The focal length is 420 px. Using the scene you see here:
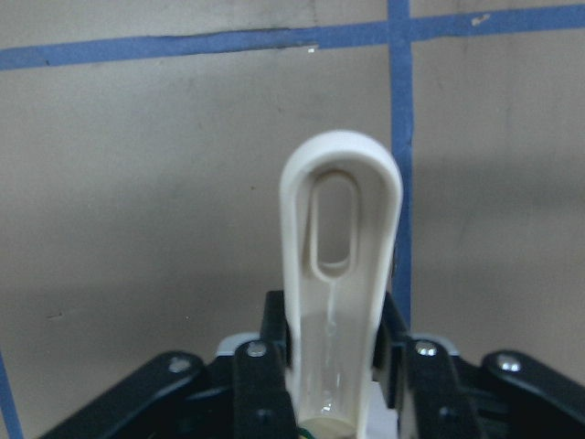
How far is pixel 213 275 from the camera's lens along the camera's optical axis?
22.2cm

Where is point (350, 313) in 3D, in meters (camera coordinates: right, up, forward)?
(0.018, -0.032, 0.143)

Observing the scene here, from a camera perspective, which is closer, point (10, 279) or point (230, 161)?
point (230, 161)

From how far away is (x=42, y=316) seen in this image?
0.770 feet

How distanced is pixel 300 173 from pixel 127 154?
5.26 inches

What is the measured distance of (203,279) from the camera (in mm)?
223

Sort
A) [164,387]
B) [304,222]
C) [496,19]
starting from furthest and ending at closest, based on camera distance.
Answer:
1. [496,19]
2. [304,222]
3. [164,387]

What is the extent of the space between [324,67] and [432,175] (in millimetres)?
72

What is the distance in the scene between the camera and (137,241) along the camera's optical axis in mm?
222

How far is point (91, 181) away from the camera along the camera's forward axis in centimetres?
21.7

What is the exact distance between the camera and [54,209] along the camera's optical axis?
0.221 metres

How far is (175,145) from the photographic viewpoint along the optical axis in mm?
210

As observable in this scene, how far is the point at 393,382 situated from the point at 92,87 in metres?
0.190

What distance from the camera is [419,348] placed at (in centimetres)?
10.7

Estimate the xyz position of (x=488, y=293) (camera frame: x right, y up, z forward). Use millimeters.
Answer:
(97, -38, 213)

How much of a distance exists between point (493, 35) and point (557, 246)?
0.343ft

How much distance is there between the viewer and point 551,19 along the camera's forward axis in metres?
0.185

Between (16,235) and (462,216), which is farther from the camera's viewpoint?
(16,235)

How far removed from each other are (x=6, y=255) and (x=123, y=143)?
93 mm

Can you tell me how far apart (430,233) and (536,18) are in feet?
0.348

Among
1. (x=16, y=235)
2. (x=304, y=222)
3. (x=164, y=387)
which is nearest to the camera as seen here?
(x=164, y=387)

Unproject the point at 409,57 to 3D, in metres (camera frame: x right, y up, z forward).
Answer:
(0.052, 0.074, 0.193)

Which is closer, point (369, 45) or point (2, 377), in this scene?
point (369, 45)
